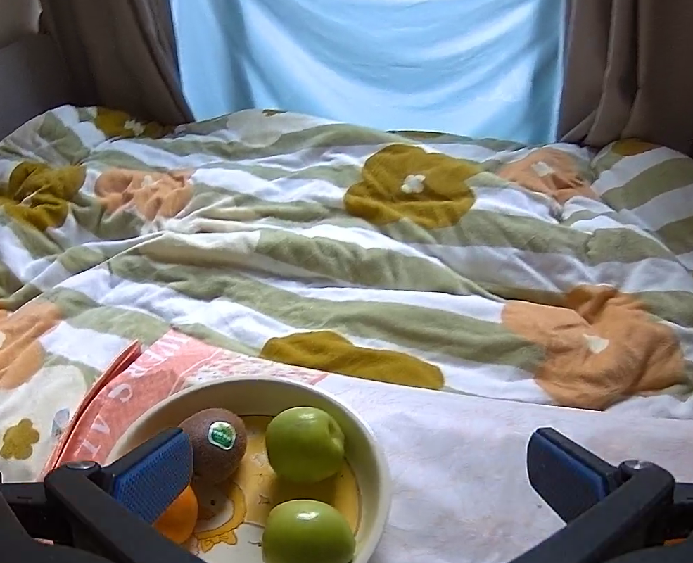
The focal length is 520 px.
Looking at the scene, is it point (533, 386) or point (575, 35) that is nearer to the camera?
point (533, 386)

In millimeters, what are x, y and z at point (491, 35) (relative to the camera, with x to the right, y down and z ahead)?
(398, -688, 1309)

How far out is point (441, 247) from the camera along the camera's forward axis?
0.870m

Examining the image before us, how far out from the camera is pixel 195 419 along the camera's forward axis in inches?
13.58

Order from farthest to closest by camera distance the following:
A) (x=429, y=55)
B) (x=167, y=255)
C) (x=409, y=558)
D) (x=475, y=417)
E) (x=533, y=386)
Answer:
(x=429, y=55)
(x=167, y=255)
(x=533, y=386)
(x=475, y=417)
(x=409, y=558)

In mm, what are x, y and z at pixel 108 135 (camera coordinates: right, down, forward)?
(-652, -407, 1301)

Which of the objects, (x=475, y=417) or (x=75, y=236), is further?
(x=75, y=236)

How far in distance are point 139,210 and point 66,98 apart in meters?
0.742

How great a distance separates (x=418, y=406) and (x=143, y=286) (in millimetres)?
637

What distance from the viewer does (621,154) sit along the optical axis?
3.521 ft

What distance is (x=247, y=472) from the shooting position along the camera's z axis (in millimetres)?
353

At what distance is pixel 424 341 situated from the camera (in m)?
0.712

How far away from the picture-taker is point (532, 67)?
133.1 centimetres

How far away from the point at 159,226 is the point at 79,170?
0.936 ft

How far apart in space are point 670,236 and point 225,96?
133.7cm

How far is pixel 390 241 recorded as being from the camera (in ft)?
2.919

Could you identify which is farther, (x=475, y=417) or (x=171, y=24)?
(x=171, y=24)

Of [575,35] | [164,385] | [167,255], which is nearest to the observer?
[164,385]

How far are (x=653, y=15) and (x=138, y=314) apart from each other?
1204mm

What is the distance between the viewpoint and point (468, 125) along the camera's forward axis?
1457 mm

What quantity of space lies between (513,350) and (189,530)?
50.2 centimetres

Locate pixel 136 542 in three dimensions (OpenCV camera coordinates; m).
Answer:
(-0.030, 0.037, 0.064)

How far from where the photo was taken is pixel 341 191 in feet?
3.383
